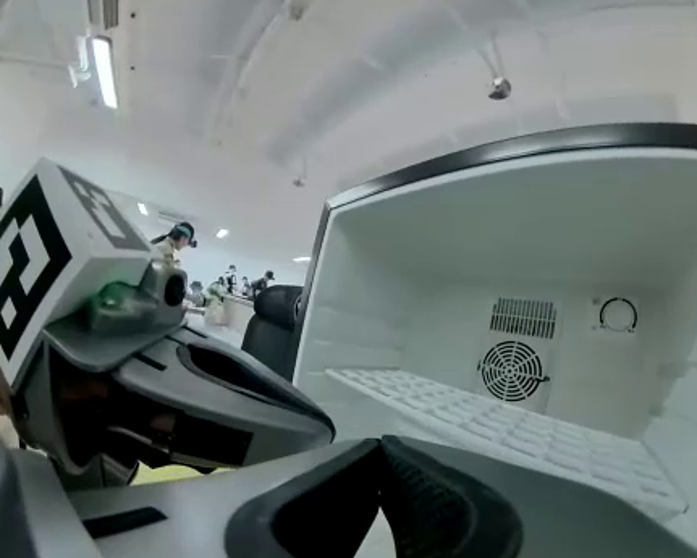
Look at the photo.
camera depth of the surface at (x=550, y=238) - 190 mm
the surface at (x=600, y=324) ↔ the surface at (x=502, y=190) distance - 216 mm
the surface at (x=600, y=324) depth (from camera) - 195 mm
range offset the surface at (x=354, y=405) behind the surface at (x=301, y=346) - 44 mm
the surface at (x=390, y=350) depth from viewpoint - 369 mm
